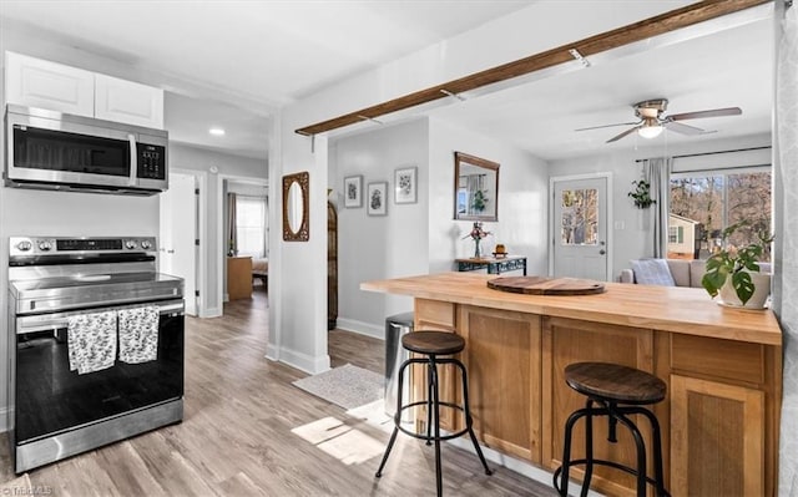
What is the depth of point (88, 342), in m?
2.268
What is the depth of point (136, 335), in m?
2.428
